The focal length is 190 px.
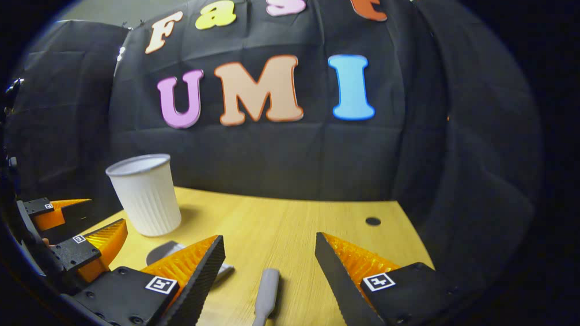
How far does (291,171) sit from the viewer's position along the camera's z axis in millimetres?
582

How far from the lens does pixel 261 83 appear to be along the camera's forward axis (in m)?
0.516

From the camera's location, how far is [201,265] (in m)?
0.082

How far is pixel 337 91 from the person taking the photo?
0.495 metres

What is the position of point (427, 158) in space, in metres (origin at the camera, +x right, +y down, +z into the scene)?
(0.453, -0.027, 0.501)

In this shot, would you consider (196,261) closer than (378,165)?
Yes

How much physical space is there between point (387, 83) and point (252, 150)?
1.571 feet

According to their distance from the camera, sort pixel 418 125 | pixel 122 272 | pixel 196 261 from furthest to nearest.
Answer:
pixel 418 125 → pixel 196 261 → pixel 122 272

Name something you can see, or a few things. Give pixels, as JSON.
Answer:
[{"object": "bin", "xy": [146, 194]}, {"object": "broom", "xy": [264, 303]}, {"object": "counter", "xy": [281, 226]}, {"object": "dustpan", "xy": [162, 250]}]

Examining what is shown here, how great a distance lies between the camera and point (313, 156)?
56.0 centimetres

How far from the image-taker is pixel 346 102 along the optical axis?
497 mm

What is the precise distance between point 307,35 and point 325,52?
0.278ft

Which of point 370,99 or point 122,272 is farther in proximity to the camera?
point 370,99

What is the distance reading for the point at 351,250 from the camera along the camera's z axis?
104 millimetres

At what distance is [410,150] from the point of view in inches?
19.86

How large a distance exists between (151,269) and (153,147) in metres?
0.766

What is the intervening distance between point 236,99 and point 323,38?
13.88 inches

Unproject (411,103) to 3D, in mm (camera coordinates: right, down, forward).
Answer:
(374, -208, 465)
